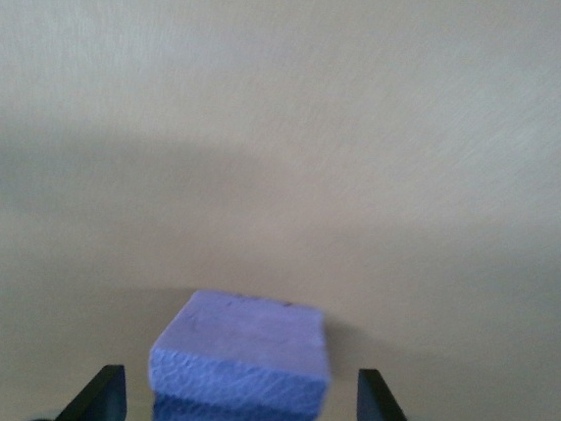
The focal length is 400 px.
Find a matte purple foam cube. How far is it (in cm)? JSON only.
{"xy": [240, 370], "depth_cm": 13.0}
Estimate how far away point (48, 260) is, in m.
0.190
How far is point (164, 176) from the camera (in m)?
0.175
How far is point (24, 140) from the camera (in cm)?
17.7
